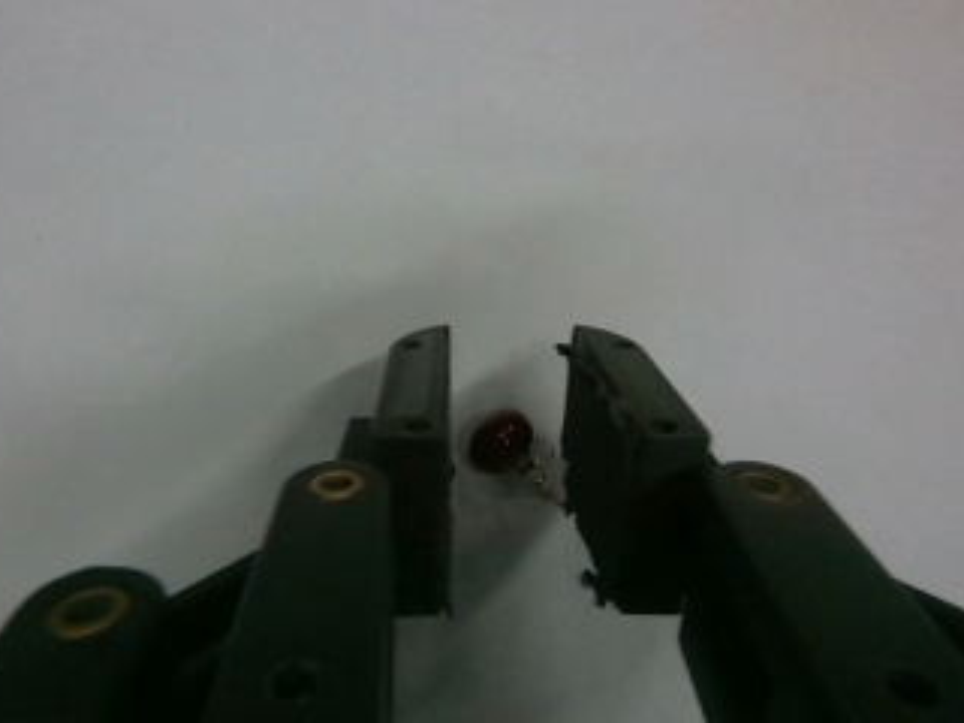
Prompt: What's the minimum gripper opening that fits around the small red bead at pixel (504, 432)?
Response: 1.1 centimeters

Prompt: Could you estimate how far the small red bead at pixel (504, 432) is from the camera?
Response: 11.4 centimeters

